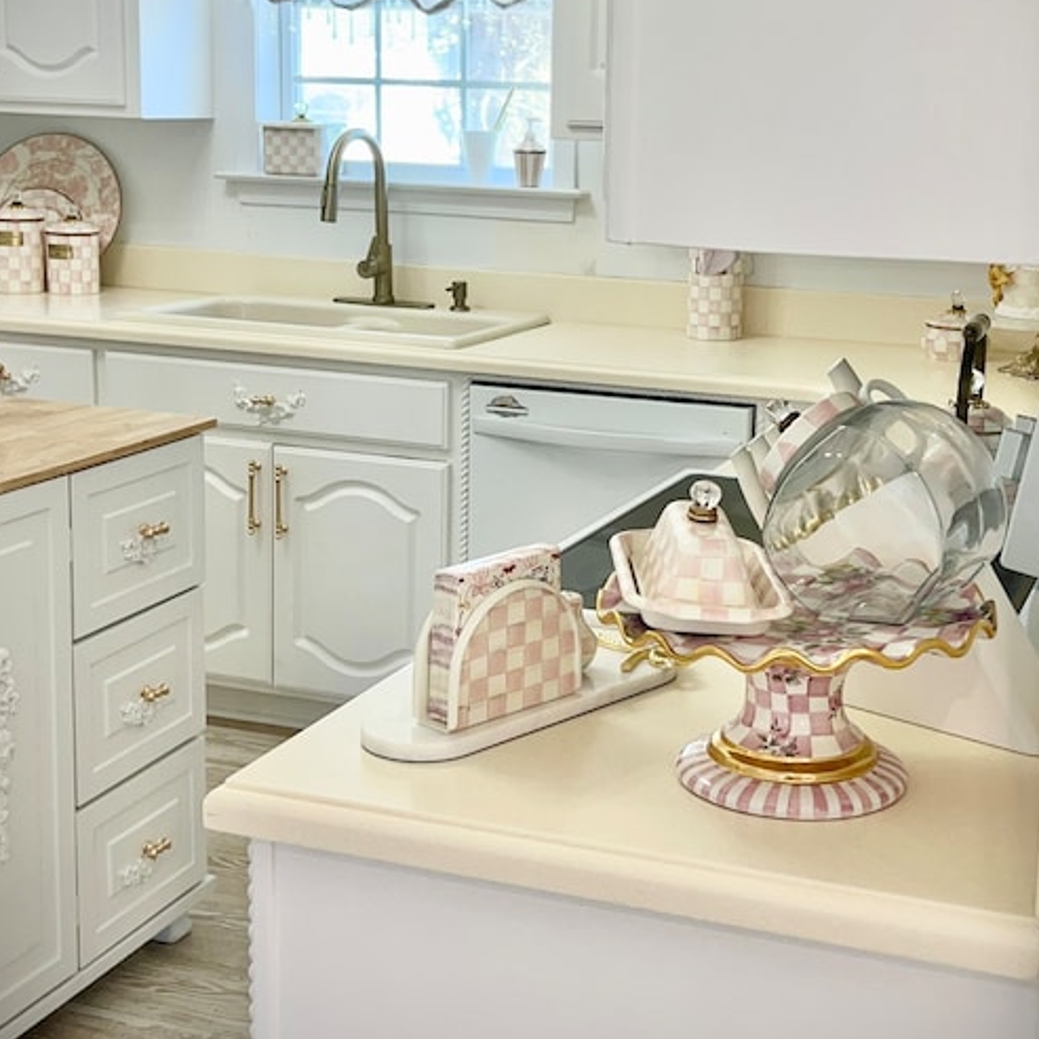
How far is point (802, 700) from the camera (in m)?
1.386
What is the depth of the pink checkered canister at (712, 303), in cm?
403.5
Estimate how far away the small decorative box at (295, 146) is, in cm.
450.0
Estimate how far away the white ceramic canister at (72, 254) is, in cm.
443.8
